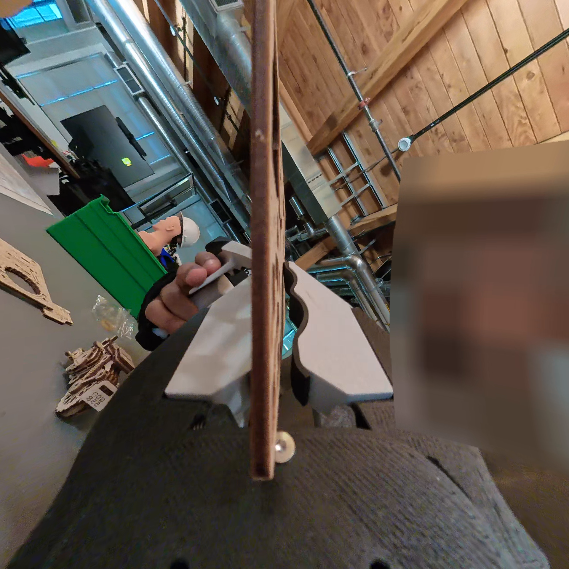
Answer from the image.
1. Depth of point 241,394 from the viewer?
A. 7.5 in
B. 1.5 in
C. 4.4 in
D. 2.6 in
D
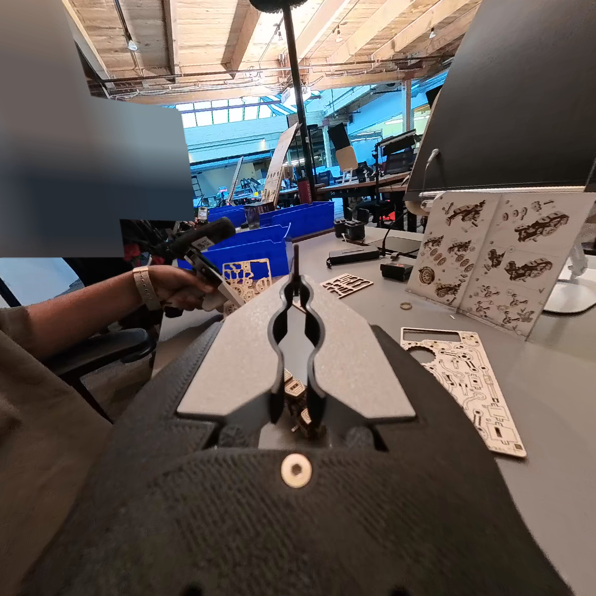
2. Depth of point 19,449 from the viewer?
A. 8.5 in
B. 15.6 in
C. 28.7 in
A
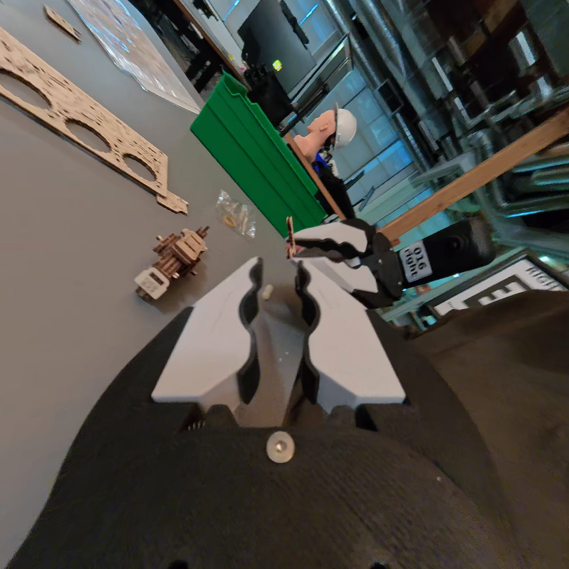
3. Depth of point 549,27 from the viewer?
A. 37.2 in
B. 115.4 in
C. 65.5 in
C
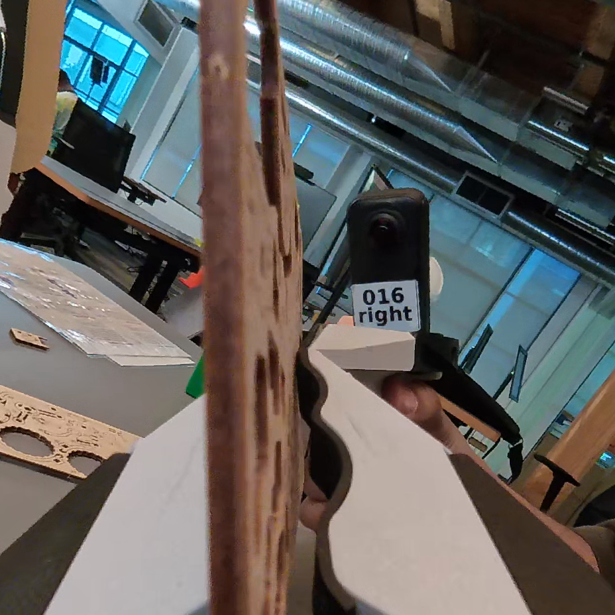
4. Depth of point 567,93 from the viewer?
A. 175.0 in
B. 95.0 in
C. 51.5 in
A
